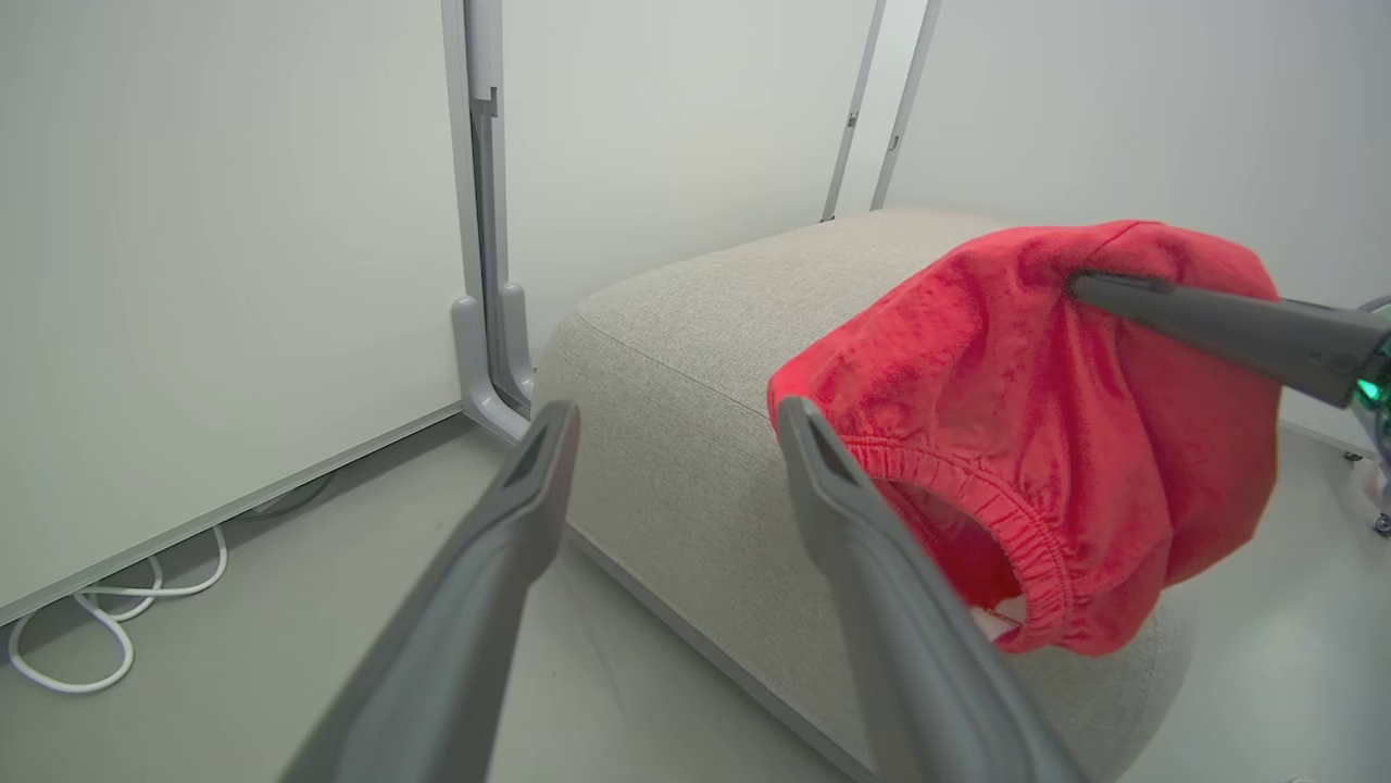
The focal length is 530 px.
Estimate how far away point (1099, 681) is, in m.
0.284
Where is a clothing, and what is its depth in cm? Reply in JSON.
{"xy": [1060, 442], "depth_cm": 18.9}
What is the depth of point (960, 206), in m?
1.271
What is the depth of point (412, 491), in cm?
73.3
